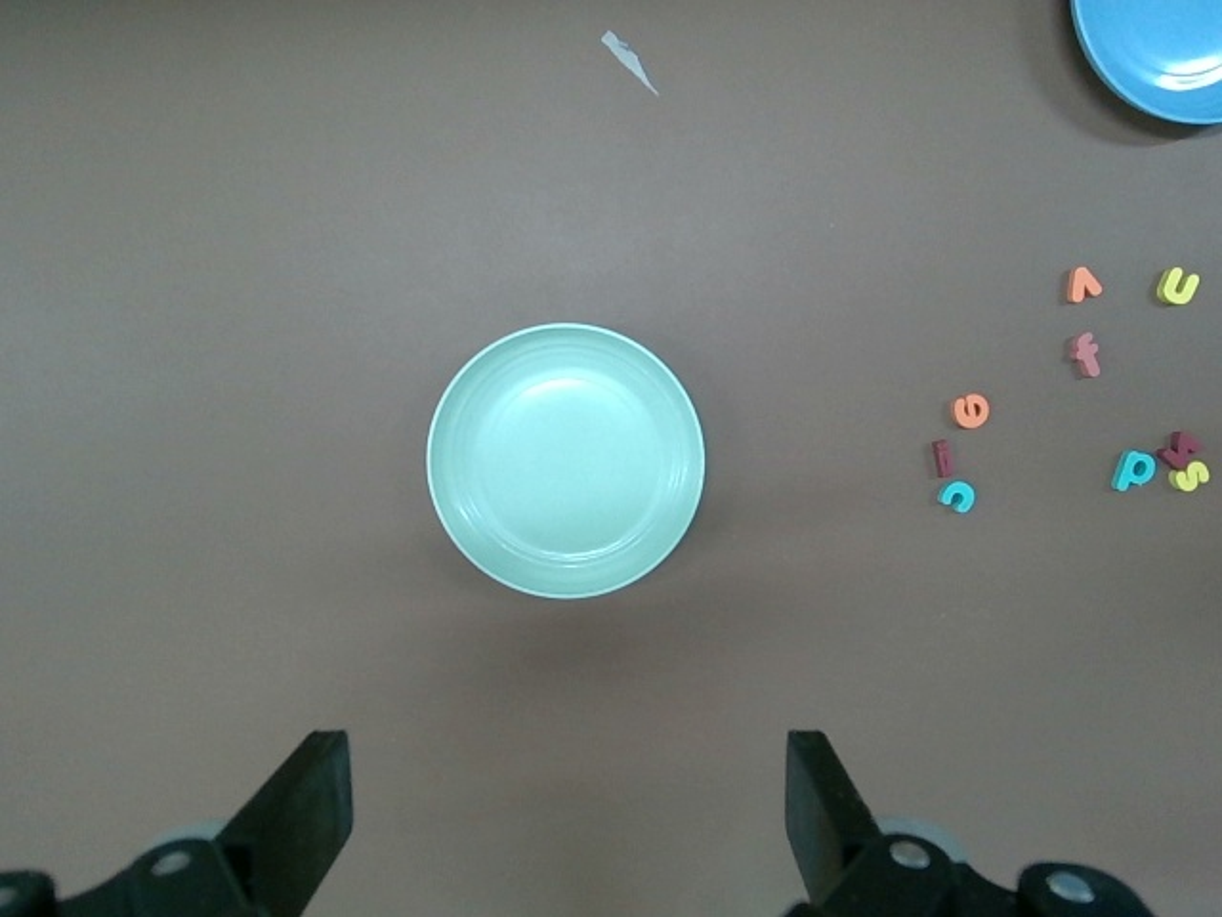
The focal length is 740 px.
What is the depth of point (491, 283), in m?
0.535
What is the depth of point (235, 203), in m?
0.522
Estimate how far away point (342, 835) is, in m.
0.146
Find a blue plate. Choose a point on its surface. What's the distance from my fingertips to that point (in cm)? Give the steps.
Where the fingertips would meet: pixel (570, 746), depth: about 16.4 cm
Blue plate: pixel (566, 444), depth: about 54.7 cm
Forward = object depth - fingertip depth = 54.7 - 16.4 = 38.3 cm
Right of the fingertips: about -2.7 cm
Down from the fingertips: about -7.9 cm
Straight-line distance = sqrt(forward^2 + right^2 + down^2) = sqrt(38.3^2 + (-2.7)^2 + (-7.9)^2) = 39.2 cm
